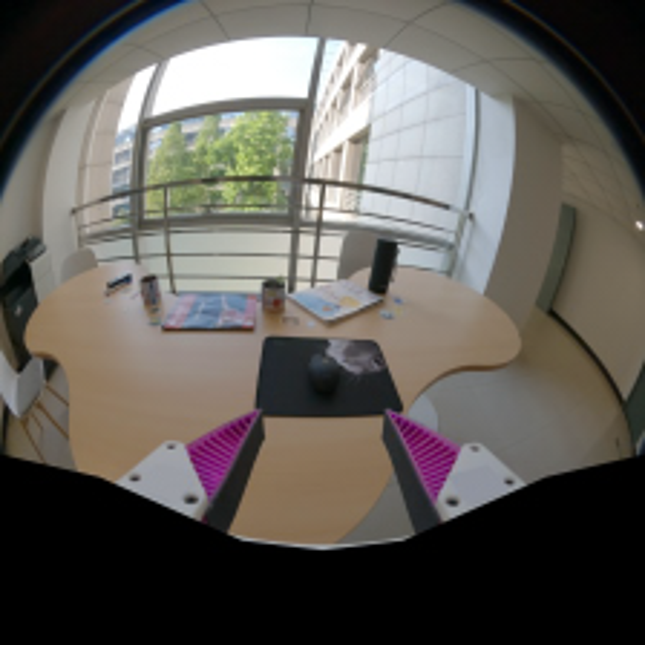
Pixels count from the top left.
The camera depth at point (277, 263) is 2.1 m.
The camera depth at point (416, 200) is 1.8 m.
The camera depth at point (139, 228) is 1.7 m.
The camera depth at point (381, 113) is 2.5 m.
The camera depth at point (200, 277) is 2.0 m.
The camera depth at point (395, 234) is 2.1 m.
Measured in 3D, the distance from point (416, 200) to point (395, 234) is 0.4 m.
The segment joining point (381, 113) and point (306, 182) has a length of 2.2 m.
